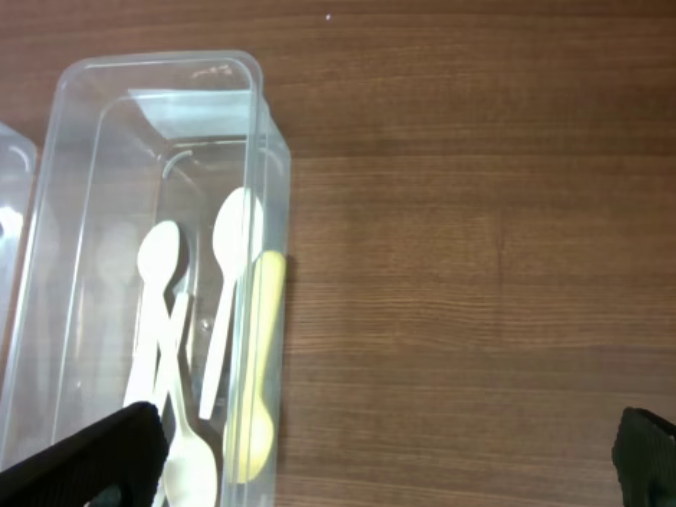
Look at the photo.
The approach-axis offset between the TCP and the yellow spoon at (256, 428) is seventeen centimetres.
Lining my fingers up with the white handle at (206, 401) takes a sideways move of thirteen centimetres to the left.
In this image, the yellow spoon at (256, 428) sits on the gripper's left.
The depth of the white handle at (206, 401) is thirty-three centimetres.
